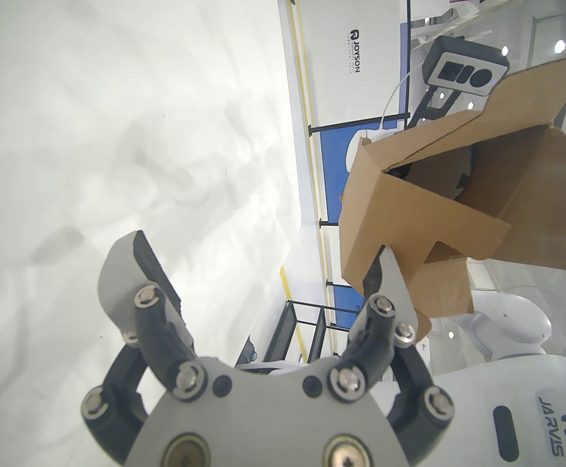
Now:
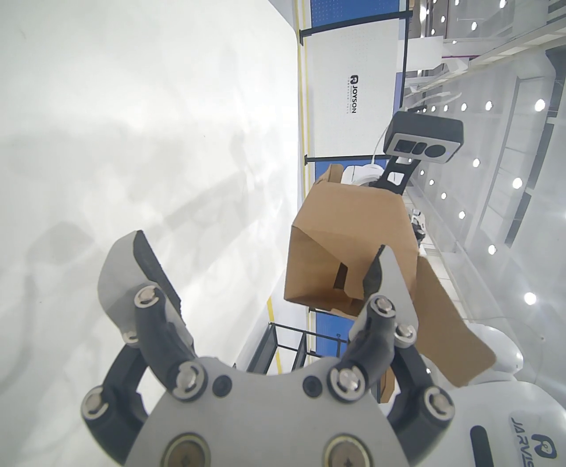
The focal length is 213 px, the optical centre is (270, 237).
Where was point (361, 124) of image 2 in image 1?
[366, 84]
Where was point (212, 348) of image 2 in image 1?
[213, 341]
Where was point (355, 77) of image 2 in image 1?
[356, 31]
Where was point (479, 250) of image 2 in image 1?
hidden
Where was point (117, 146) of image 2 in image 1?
[50, 141]
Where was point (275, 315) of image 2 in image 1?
[292, 291]
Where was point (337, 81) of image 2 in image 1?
[336, 38]
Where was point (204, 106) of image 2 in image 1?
[160, 80]
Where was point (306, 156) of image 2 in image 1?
[310, 127]
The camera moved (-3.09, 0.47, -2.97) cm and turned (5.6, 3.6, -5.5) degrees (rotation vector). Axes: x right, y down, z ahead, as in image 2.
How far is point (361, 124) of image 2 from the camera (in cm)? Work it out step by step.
In image 1: (366, 84)
Lens distortion: too large to triangulate
Estimated depth: about 252.1 cm
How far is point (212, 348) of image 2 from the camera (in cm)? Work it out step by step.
In image 1: (213, 341)
Lens distortion: small
Without the rotation = (213, 341) rotated by (-5.6, -3.6, 5.5) degrees = (183, 364)
Disparity in x = 183 - 212 = -29 px
Pixels from centre = 183 - 270 = -87 px
Depth = (focal length * move right - pixels from centre * move ahead) / disparity = (213 * (-3.09) - (-87) * (-2.97)) / (-29) = (-658.17 - 258.39) / (-29) = -916.56 / (-29) = 31.6 cm
